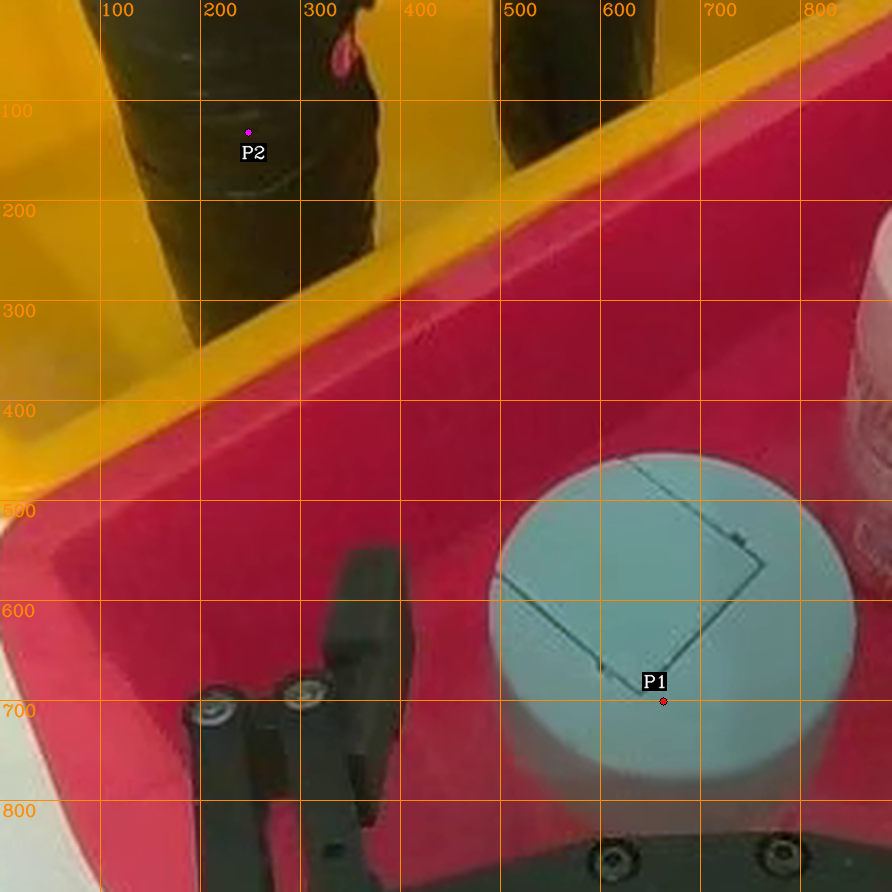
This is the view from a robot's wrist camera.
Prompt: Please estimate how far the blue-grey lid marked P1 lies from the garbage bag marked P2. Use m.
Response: 0.128

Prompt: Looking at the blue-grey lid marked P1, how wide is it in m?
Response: 0.047

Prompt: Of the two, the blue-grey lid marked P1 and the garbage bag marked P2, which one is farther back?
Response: garbage bag

